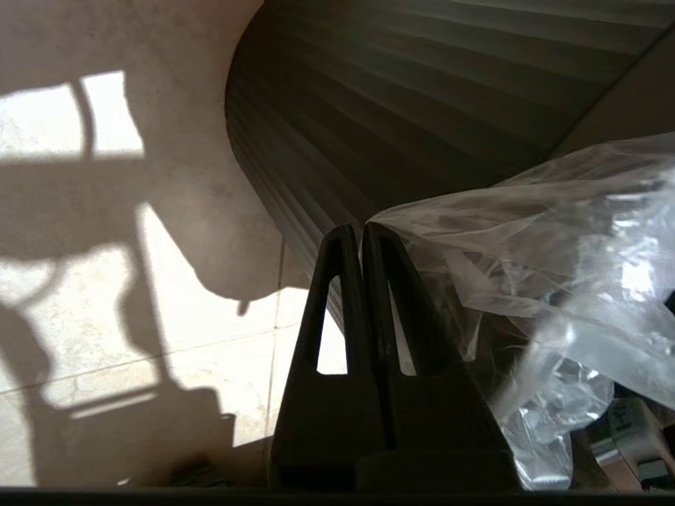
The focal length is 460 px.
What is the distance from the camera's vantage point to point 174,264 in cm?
37.7

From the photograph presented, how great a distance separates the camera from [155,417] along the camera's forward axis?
0.460 meters

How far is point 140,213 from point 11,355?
0.157 m

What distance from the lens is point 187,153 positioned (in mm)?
334

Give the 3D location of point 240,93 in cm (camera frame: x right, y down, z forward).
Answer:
(-6.7, -10.7, 30.6)

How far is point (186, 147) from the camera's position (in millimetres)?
332

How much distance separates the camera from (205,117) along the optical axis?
32.7cm

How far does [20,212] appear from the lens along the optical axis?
298 millimetres

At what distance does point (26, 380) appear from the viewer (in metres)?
0.366

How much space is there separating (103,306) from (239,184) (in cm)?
15.0

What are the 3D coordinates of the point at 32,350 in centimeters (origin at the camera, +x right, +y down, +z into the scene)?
(-24.8, 7.9, 35.4)

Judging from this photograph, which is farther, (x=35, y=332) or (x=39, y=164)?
(x=35, y=332)

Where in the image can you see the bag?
(605, 231)

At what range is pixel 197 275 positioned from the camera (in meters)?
0.395

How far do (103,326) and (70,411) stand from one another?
0.101 m

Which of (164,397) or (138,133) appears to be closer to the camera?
(138,133)

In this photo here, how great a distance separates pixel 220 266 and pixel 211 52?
17.7cm

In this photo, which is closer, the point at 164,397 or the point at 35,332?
the point at 35,332
